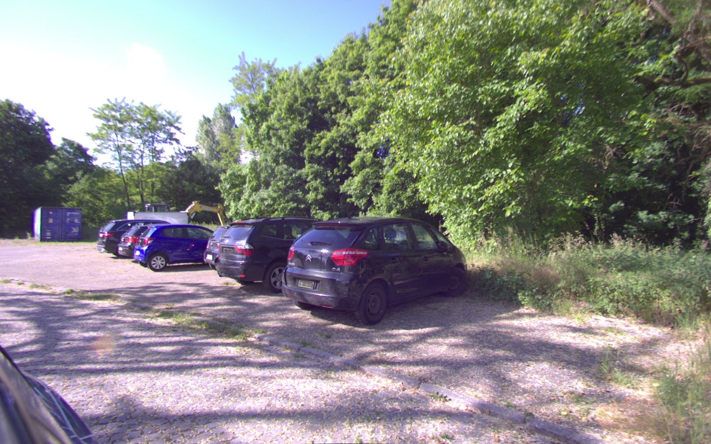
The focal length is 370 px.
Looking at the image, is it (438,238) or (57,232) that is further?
(57,232)

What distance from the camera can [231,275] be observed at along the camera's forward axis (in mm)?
8059

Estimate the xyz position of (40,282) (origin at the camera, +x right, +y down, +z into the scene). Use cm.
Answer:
(-798, 155, 953)

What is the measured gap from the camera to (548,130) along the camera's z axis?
11.3 metres

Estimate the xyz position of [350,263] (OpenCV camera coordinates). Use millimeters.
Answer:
(14, 616, 5490)

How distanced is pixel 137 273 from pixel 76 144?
64.4m

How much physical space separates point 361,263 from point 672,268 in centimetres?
503

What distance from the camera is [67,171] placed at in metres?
59.7

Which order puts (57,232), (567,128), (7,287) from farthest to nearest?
(57,232) > (567,128) > (7,287)

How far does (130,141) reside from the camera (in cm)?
4284

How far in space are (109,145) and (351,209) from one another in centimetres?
3460

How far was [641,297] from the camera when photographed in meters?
5.96

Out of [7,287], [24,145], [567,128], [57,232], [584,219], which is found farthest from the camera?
[24,145]

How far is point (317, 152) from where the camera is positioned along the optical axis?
2674 cm

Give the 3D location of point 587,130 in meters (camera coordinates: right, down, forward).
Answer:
(6.70, -2.49, 10.44)

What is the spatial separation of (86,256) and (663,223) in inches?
1099

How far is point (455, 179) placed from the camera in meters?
13.1

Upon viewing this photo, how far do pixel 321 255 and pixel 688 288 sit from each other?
5.47m

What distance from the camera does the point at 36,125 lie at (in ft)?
134

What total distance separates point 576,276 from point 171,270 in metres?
11.2

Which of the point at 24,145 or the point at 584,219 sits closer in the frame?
the point at 584,219

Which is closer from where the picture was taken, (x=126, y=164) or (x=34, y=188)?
(x=34, y=188)

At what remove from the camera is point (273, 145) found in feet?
95.0
